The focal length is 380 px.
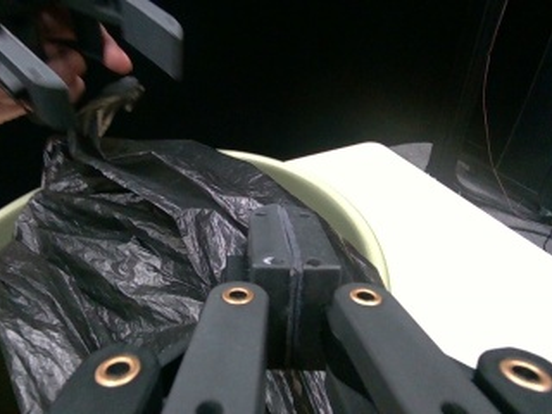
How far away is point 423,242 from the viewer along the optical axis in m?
0.476

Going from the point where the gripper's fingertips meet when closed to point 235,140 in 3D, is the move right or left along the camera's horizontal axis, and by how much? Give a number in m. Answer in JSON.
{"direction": "left", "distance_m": 0.140}

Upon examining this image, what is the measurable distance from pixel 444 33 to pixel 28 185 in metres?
1.509

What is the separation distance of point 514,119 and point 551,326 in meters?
1.307

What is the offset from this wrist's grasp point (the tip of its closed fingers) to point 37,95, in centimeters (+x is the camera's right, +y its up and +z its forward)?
(-8.9, 4.9, 2.1)

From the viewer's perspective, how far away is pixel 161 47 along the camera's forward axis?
0.570 ft

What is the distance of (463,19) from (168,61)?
1503 millimetres

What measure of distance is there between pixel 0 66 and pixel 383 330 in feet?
0.544

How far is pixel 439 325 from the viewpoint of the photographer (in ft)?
1.246

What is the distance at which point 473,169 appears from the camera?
1.634 meters

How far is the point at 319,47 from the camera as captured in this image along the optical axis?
1.229 metres

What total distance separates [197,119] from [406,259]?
2.967 feet

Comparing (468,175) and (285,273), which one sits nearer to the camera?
(285,273)

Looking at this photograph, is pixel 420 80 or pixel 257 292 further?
pixel 420 80

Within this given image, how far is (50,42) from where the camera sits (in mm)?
216

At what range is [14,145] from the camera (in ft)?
3.354

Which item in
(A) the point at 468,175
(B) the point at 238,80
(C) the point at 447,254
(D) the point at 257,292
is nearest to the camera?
(D) the point at 257,292

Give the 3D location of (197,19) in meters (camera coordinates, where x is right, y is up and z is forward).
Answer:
(-0.221, 0.524, 1.029)

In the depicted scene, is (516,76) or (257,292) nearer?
(257,292)

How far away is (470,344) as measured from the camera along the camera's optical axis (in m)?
0.363

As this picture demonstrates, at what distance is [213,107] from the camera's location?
1185mm

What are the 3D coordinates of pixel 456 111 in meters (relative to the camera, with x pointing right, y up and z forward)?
(0.679, 0.364, 1.487)

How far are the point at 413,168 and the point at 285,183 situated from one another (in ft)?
1.426

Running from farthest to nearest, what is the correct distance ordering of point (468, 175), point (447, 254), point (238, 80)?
point (468, 175), point (238, 80), point (447, 254)

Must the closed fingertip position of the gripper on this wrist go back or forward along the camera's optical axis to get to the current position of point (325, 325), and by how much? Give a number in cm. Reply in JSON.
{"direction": "back", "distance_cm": 3.3}

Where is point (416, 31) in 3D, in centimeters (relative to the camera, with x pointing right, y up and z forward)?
(48.4, 60.9, 134.7)

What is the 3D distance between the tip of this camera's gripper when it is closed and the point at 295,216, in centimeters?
1.2
